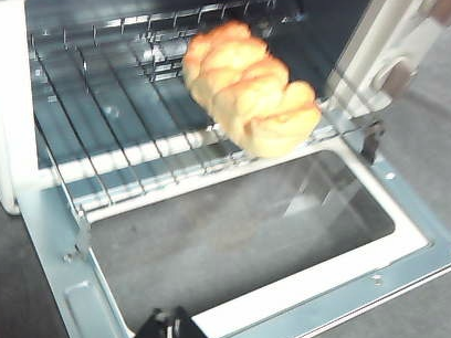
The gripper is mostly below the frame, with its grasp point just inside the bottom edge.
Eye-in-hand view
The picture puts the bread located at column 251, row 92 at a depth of 331 mm.
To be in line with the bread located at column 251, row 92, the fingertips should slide 52 mm to the right.
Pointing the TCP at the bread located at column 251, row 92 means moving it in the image up.
